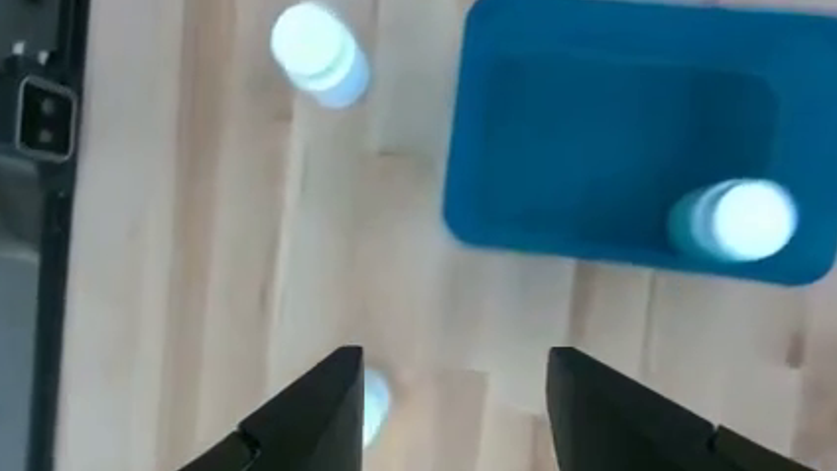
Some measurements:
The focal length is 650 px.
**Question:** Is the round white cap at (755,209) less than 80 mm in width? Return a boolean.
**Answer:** True

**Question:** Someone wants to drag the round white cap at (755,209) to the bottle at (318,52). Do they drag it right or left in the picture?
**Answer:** Left.

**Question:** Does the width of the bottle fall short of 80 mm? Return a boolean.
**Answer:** True

